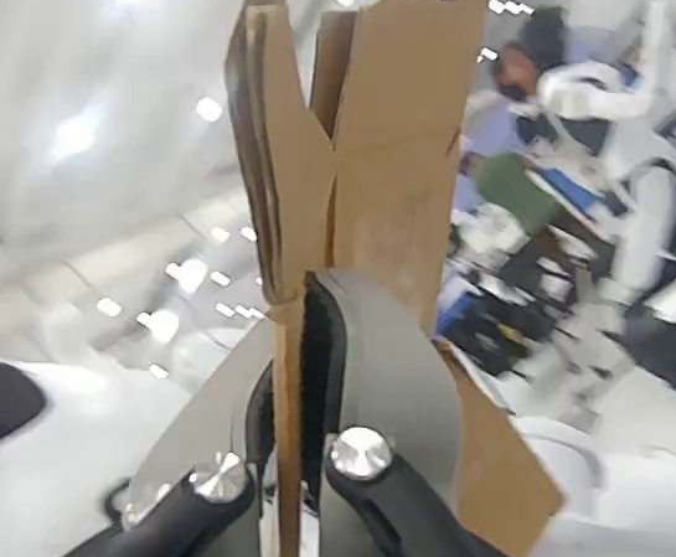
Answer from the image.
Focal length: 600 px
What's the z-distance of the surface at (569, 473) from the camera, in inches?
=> 20.5
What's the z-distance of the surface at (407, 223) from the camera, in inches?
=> 5.8
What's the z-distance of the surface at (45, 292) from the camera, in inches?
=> 244.9
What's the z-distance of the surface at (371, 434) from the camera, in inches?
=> 3.4
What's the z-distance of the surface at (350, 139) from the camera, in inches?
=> 5.0
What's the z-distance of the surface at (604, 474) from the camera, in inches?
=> 20.6
